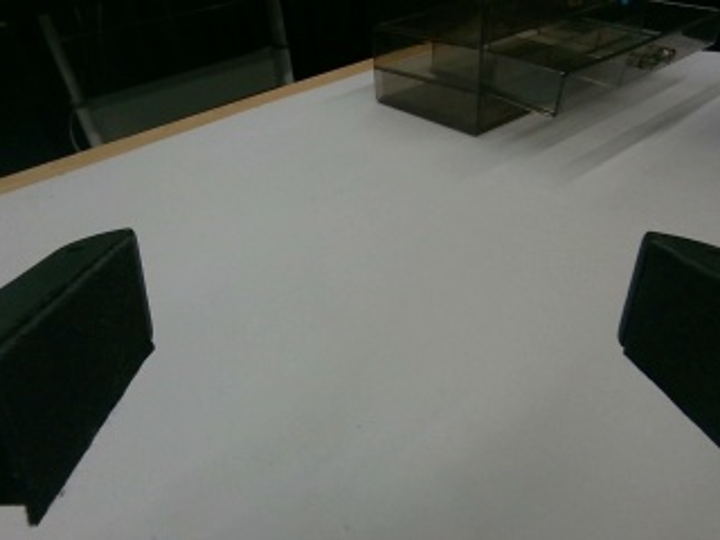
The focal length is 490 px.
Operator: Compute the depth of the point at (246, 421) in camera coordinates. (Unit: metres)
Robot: About 0.206 metres
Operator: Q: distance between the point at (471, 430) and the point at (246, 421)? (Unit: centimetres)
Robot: About 9.3 centimetres
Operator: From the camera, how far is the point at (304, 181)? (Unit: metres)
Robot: About 0.378 metres
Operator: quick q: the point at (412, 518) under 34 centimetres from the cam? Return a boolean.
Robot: True
